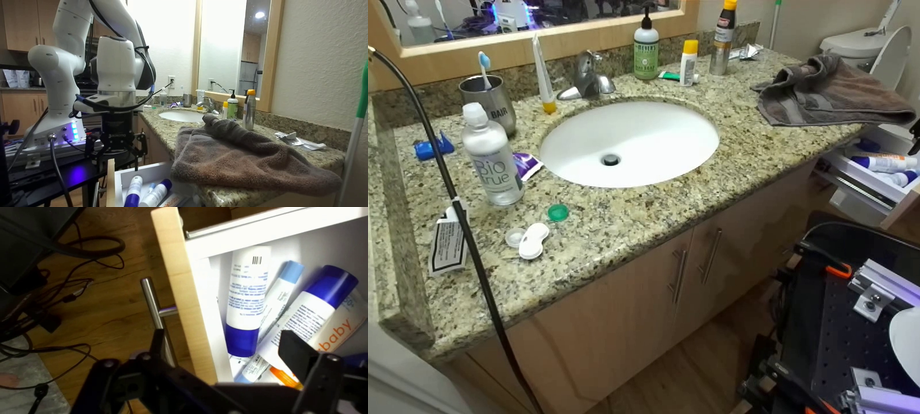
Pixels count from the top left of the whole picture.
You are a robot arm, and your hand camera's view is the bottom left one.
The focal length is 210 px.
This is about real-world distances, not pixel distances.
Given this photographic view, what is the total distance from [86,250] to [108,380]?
20.6cm

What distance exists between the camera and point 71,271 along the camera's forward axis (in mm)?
911

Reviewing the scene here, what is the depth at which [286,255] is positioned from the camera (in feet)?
0.79

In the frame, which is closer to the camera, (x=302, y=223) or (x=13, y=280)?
(x=302, y=223)

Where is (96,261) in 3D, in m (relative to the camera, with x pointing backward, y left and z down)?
(-0.904, 0.377, -0.214)

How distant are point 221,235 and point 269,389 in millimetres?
115

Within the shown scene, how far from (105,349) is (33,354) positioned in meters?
0.38

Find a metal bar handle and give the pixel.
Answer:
[152, 301]

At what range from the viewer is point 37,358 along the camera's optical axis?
1.08 m

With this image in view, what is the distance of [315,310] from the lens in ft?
0.77

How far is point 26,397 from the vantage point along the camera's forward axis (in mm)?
1180

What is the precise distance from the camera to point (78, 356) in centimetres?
108.1

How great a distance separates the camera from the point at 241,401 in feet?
0.28

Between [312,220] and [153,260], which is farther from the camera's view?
[153,260]

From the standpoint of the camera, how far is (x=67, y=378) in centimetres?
113.2

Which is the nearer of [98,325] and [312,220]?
[312,220]

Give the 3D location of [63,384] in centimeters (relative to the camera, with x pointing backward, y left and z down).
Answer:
(-114.5, 65.6, 39.3)

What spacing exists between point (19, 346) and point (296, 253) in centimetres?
124.4
